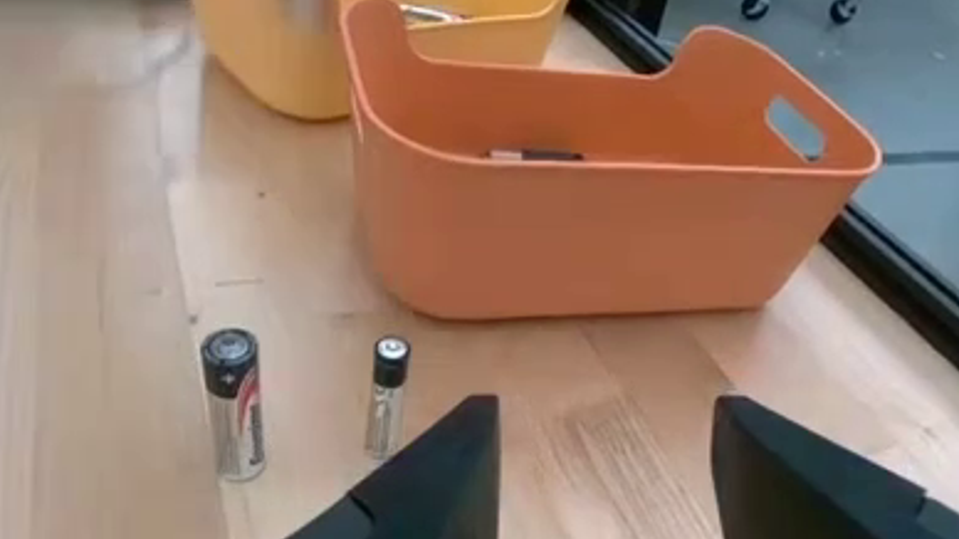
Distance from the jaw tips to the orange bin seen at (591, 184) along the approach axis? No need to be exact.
Approximately 16cm.
